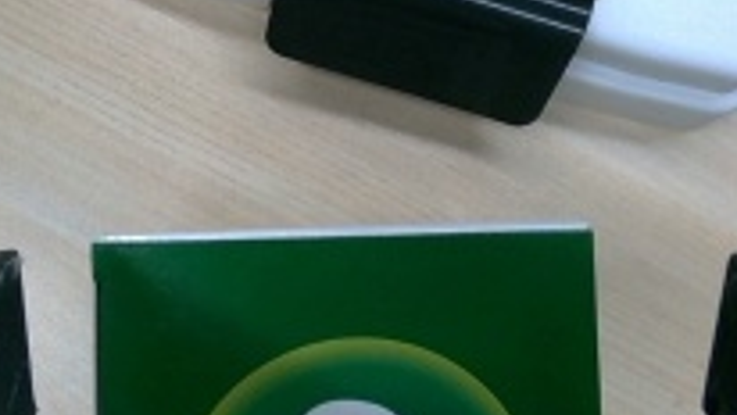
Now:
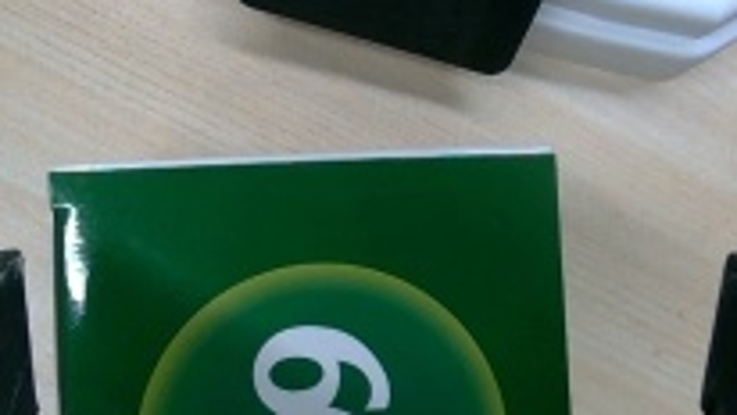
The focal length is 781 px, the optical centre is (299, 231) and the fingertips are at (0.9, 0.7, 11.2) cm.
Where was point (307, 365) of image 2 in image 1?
out of view
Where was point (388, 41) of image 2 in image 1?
[417, 91]
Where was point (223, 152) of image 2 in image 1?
[254, 204]
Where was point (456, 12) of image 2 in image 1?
[486, 65]
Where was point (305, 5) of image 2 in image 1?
[336, 55]
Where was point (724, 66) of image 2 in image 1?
out of view
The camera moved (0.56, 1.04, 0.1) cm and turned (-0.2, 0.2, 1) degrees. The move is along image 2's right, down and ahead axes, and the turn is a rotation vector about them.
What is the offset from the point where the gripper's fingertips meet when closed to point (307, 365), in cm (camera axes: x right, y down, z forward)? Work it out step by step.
In image 1: out of view, so can't triangulate
Depth by eye ≈ 11.4 cm
Right of the camera = (x − centre x) × depth ÷ focal length = (307 − 299) × 11.4 ÷ 781 = 0.1 cm
Down from the camera = (y − centre y) × depth ÷ focal length = (365 − 231) × 11.4 ÷ 781 = 2.0 cm
Offset = (right, down, depth) − fingertips = (0.1, 2.0, 11.4) − (0.9, 0.7, 11.2) = (-0.8, 1.3, 0.2) cm
Between the fingers? maybe
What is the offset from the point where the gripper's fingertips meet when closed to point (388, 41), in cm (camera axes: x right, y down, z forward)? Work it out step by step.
In image 1: (417, 91)
Lens distortion: small
Corrected for the turn = (417, 91) rotated by (0.2, -0.2, -1) degrees = (412, 86)
Parallax in y = 86 − 41 = 45 px
Pixels from centre = 86 − 231 = -145 px
Depth = (focal length × move down − pixels from centre × move ahead) ÷ parallax = (781 × 1.04 − (-145) × 0.1) ÷ 45 = (812.24 − (-14.5)) ÷ 45 = 826.74 ÷ 45 = 18.4 cm
Right of the camera = (x − centre x) × depth ÷ focal length = (388 − 299) × 18.4 ÷ 781 = 2.1 cm
Down from the camera = (y − centre y) × depth ÷ focal length = (41 − 231) × 18.4 ÷ 781 = -4.5 cm
Offset = (right, down, depth) − fingertips = (2.1, -4.5, 18.4) − (0.9, 0.7, 11.2) = (1.2, -5.2, 7.2) cm
Between the fingers? no
